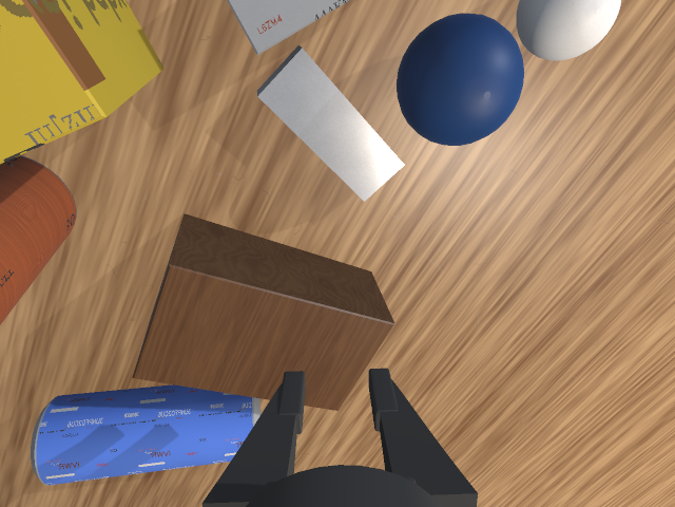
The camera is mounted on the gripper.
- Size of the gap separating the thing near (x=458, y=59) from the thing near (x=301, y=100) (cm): 1.6
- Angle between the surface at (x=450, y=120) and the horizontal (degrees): 36
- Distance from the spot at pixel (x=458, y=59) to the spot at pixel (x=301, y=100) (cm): 7.3
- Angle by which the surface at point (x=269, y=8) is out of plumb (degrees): 90
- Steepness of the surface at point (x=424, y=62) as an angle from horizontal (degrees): 63
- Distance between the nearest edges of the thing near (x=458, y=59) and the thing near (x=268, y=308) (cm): 9.4
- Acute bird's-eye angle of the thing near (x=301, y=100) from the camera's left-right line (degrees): 47
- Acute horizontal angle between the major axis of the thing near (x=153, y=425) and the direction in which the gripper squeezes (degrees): 5
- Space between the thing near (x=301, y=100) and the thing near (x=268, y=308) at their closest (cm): 4.8
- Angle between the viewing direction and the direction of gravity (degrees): 33
